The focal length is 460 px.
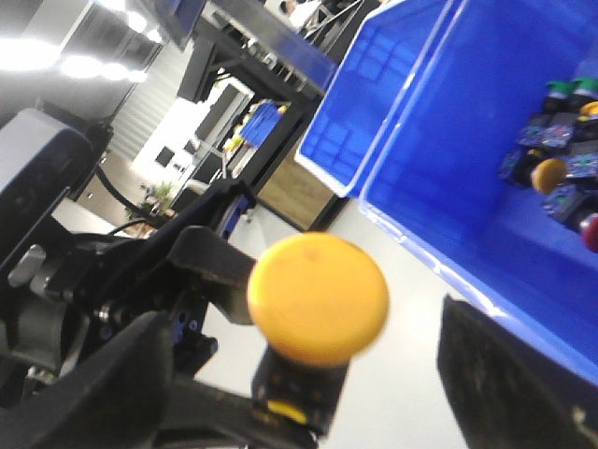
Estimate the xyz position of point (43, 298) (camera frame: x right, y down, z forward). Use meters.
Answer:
(-0.103, 0.034, 0.188)

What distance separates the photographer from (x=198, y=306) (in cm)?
21.5

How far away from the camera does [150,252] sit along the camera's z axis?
0.661 feet

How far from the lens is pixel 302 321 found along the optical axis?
0.117 metres

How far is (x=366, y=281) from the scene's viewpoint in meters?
0.124

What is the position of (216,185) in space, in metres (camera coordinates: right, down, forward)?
(-0.042, -0.015, 0.241)

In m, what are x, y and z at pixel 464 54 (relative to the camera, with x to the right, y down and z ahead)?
(0.187, -0.176, 0.513)

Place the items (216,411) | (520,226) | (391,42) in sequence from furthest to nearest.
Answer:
(391,42), (520,226), (216,411)

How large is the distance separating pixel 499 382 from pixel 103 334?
0.149 metres

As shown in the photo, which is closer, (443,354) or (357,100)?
(443,354)

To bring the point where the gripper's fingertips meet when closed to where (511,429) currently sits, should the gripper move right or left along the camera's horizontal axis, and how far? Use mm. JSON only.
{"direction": "right", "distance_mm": 35}

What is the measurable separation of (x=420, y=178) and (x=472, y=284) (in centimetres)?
25.4

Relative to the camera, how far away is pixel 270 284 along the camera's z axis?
4.84 inches

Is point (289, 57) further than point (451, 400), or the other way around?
point (289, 57)

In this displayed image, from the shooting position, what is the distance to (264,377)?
0.493ft

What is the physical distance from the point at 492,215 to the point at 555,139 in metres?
0.115

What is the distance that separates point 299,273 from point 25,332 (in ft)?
0.440

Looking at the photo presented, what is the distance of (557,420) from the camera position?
2.64 inches

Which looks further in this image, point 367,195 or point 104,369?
point 367,195

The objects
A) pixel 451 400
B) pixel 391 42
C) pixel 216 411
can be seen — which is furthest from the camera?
pixel 391 42

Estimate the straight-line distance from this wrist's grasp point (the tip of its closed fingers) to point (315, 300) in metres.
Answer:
0.010

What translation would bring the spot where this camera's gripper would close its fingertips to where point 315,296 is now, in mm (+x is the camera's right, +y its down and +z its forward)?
(2, -10, 5)

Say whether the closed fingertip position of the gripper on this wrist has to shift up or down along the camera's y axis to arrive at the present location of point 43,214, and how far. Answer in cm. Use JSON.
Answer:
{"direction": "up", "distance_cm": 3.2}

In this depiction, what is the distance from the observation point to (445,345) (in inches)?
4.42

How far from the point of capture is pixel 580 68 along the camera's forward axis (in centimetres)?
53.2

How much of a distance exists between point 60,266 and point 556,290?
426 mm

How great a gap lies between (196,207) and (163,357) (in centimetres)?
12.9
